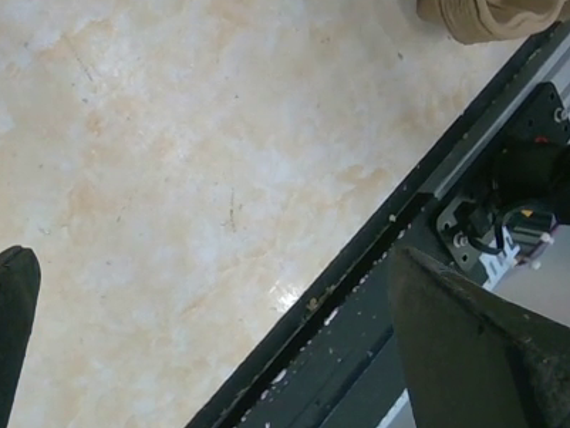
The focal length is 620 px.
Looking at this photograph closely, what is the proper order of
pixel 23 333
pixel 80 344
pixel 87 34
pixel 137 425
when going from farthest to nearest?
pixel 137 425 > pixel 80 344 > pixel 87 34 > pixel 23 333

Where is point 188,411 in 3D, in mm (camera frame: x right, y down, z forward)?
(-71, 142, 443)

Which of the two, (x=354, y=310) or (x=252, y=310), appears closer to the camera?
(x=252, y=310)

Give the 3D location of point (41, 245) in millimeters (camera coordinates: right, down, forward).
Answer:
(-149, 19, 361)

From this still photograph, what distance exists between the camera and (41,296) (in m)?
0.37

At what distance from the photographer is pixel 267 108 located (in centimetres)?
44.2

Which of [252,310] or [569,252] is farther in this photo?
[569,252]

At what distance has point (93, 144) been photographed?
0.37 m

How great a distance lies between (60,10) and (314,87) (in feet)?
0.65

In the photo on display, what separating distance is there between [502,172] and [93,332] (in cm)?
38.1

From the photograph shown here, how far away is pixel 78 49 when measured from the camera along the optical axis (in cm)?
35.6

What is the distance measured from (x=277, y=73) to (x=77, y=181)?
165 mm

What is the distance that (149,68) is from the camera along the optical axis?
15.14 inches

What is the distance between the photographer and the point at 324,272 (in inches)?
19.67

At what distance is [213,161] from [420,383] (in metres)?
0.31

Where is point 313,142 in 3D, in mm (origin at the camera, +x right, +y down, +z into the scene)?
(20, -54, 472)

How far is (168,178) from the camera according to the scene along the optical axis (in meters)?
0.41

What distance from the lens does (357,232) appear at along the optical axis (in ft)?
1.69

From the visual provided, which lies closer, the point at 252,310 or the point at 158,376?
the point at 158,376

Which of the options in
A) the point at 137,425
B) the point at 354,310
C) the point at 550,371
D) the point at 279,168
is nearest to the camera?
the point at 550,371

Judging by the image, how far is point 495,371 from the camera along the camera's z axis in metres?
0.10

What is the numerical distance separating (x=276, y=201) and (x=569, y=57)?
37.2 cm

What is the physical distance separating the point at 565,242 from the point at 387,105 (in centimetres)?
28.7
